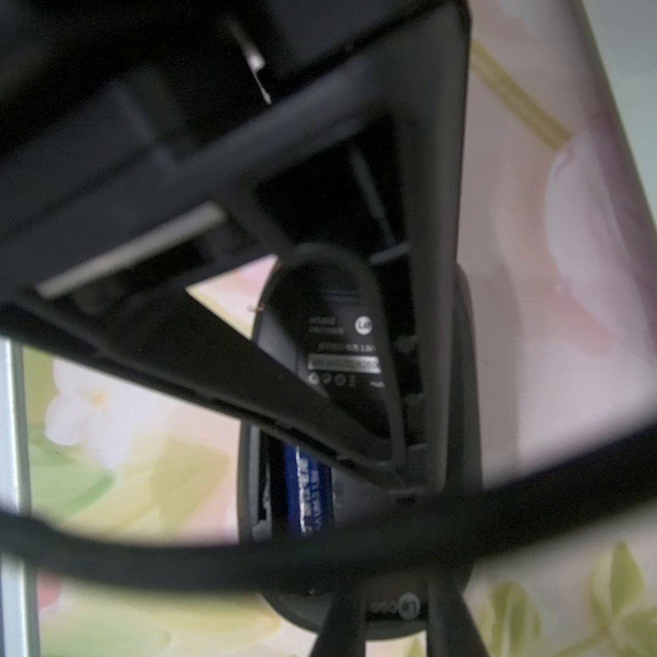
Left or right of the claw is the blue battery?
Left
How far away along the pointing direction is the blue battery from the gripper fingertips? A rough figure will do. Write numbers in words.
Seventeen millimetres
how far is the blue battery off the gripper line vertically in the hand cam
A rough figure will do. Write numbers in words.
Up fourteen millimetres
